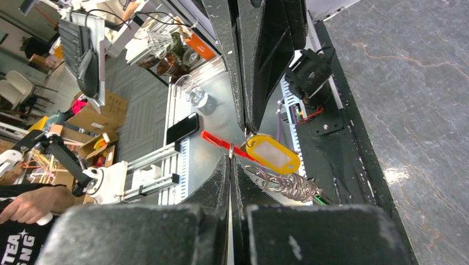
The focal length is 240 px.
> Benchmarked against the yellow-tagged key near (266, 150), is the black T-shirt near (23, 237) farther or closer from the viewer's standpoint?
farther
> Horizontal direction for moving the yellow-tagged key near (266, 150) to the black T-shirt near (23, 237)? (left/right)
left
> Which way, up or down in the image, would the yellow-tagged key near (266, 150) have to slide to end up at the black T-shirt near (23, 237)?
down
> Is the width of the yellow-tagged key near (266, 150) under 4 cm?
yes
